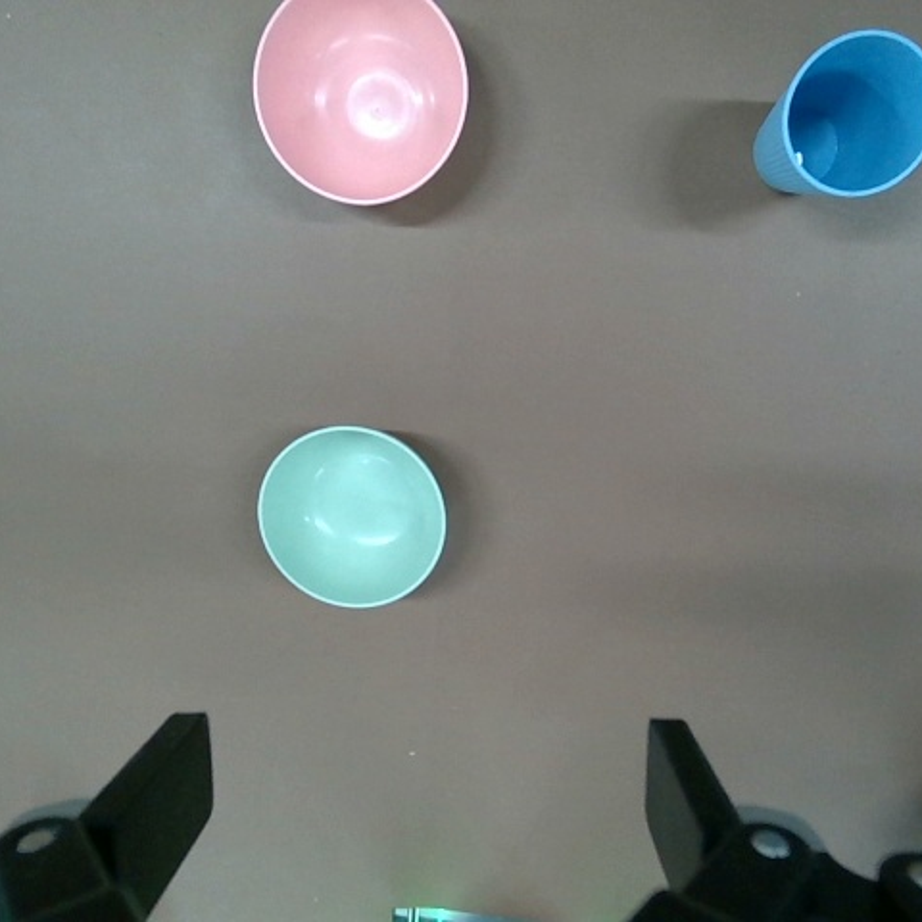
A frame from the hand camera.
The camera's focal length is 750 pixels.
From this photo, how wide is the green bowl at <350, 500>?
About 13.7 cm
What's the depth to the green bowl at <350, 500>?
About 57.7 cm
